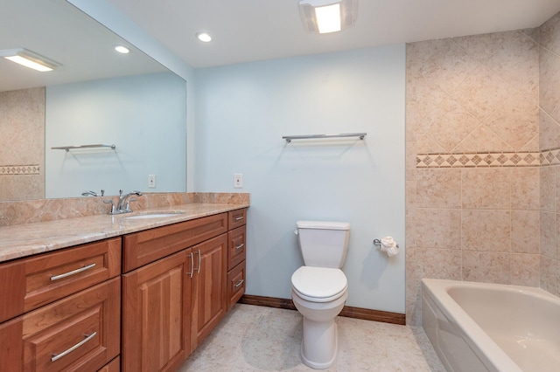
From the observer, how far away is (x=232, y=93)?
2203mm

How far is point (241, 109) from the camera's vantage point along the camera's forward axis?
218 centimetres

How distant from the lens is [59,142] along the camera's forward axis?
1309 mm

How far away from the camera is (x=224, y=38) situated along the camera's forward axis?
1.83 m

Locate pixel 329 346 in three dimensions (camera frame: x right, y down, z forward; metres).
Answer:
(0.29, 0.94, 1.44)

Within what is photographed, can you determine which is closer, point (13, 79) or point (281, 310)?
point (13, 79)

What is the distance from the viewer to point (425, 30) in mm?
1709

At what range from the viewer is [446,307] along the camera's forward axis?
1.41m

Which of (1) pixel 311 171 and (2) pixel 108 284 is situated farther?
(1) pixel 311 171

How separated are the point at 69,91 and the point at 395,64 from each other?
2167 mm

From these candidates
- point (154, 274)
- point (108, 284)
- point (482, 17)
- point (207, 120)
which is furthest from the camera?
point (207, 120)

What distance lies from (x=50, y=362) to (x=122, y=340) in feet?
0.80

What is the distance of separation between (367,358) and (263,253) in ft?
3.39

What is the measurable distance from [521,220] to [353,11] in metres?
1.79

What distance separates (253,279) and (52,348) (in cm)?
153

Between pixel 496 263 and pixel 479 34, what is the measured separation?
164 centimetres

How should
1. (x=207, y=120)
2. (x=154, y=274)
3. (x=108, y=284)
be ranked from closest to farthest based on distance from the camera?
1. (x=108, y=284)
2. (x=154, y=274)
3. (x=207, y=120)

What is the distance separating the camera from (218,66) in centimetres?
225

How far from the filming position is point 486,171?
1.74 m

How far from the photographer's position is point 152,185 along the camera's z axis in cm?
196

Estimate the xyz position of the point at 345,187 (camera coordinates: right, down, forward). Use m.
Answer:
(0.52, 0.01, 1.96)

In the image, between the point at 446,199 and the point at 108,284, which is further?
the point at 446,199

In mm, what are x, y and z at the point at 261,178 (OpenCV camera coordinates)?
(-163, -65, 2127)
